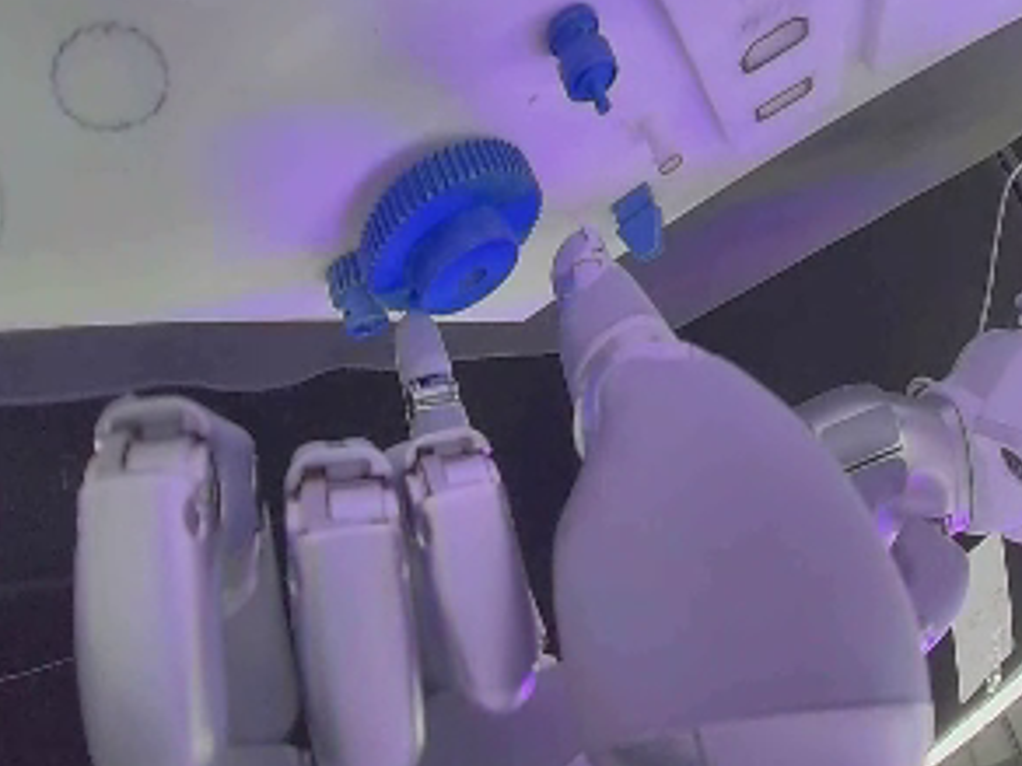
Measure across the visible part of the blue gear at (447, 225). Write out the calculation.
True size ~ 4.3 cm
Edge pixels: (383, 193), (515, 259)
Size in the image = sqrt((515 - 383)**2 + (259 - 193)**2) = 148 px
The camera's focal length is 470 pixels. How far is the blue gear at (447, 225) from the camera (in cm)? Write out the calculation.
Distance = focal length * true size / size in the image = 470 * 4.3 / 148 = 13.7 cm
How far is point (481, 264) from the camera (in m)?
0.14
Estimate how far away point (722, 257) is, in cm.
38.4
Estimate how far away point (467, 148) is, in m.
0.13
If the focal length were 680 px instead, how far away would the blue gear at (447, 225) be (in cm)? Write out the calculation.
Distance = focal length * true size / size in the image = 680 * 4.3 / 148 = 19.8 cm
